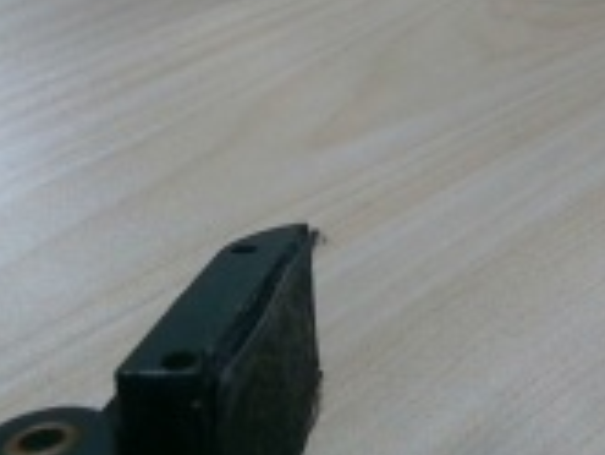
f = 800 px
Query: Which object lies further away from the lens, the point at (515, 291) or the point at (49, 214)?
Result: The point at (49, 214).
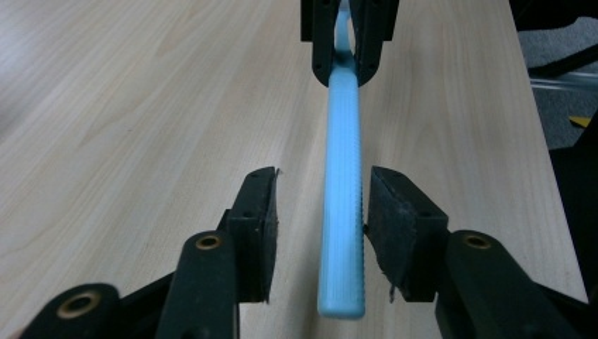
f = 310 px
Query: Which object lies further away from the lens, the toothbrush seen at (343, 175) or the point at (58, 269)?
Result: The point at (58, 269).
